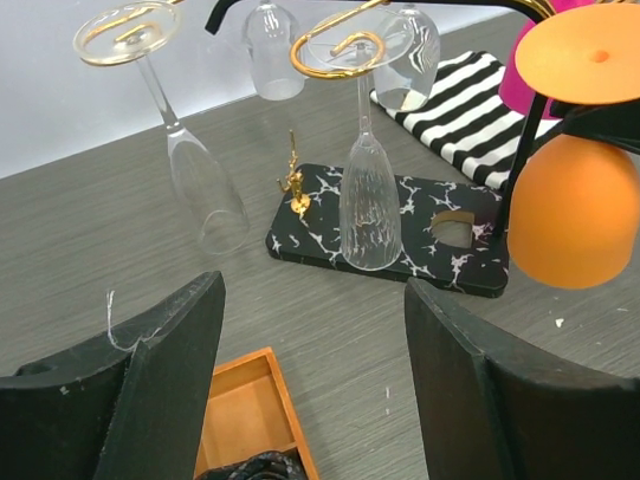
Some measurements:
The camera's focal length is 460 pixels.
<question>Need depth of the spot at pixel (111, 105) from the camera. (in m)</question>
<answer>0.673</answer>
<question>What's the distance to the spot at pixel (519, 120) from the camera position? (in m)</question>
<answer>0.620</answer>
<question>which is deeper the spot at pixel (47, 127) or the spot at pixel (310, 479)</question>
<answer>spot at pixel (47, 127)</answer>
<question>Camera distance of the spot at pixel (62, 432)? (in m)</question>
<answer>0.056</answer>
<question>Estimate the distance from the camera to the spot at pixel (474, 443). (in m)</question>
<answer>0.084</answer>
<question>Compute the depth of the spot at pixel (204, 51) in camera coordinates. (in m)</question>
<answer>0.668</answer>
